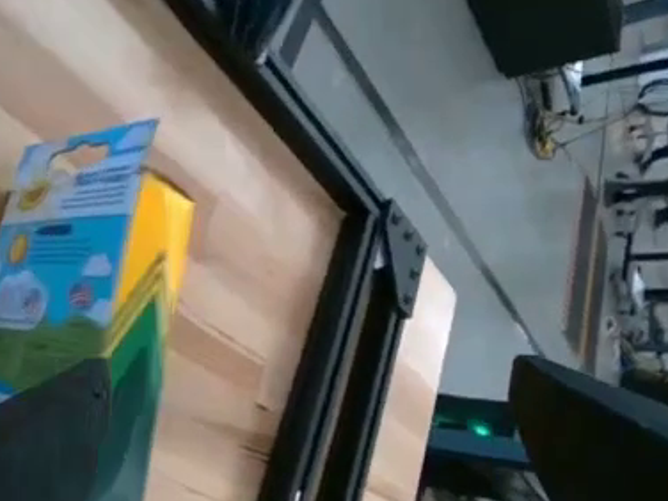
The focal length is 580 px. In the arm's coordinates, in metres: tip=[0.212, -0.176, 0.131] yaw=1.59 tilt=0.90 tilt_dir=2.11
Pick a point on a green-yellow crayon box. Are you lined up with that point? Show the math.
Green-yellow crayon box: pixel (66, 299)
Spot straight below the gripper: (119, 359)
Offset right in the image ≈ -0.005 m
Offset up in the image ≈ 0.016 m
Image right, in the arm's axes = (cos(yaw), sin(yaw)) = (cos(1.59), sin(1.59)) = (-0.019, 1.000)
Image up, in the arm's axes = (-sin(yaw), cos(yaw)) = (-1.000, -0.019)
Move = offset right × image right + offset up × image up = -0.005 × (-0.019, 1.000) + 0.016 × (-1.000, -0.019) = (-0.016, -0.005) m
Target = tip + move = (0.212, -0.176) + (-0.016, -0.005) = (0.196, -0.181) m
Length of the move = √((-0.016)² + (-0.005)²) = 0.017 m
Lined up (within 0.02 m)? 0.017 < 0.02, so yes
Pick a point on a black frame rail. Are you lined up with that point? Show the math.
Black frame rail: pixel (308, 405)
Spot straight below the gripper: (119, 359)
Offset right in the image ≈ 0.169 m
Offset up in the image ≈ -0.041 m
Image right, in the arm's axes = (cos(yaw), sin(yaw)) = (cos(1.59), sin(1.59)) = (-0.019, 1.000)
Image up, in the arm's axes = (-sin(yaw), cos(yaw)) = (-1.000, -0.019)
Move = offset right × image right + offset up × image up = 0.169 × (-0.019, 1.000) + (-0.041) × (-1.000, -0.019) = (0.038, 0.170) m
Target = tip + move = (0.212, -0.176) + (0.038, 0.170) = (0.250, -0.006) m
Length of the move = √(0.038² + 0.170²) = 0.174 m
Lined up (within 0.02 m)? 0.174 ≥ 0.02, so no
